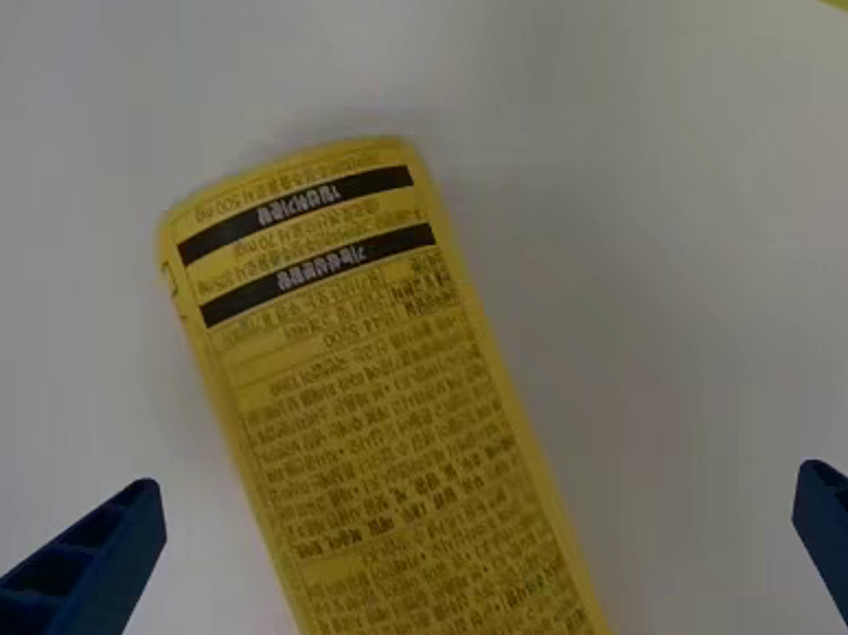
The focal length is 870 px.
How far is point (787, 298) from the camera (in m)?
0.237
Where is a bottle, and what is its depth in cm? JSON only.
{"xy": [395, 528], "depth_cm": 16.4}
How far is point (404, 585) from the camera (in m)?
0.163
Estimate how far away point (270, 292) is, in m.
0.168
